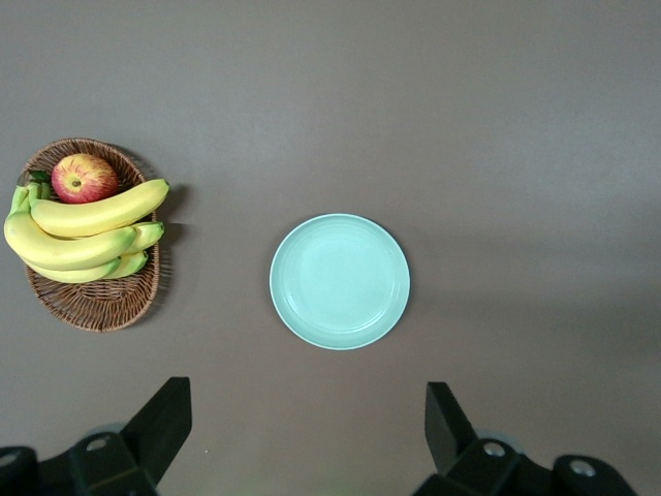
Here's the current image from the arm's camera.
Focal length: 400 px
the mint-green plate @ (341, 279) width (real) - 20 cm
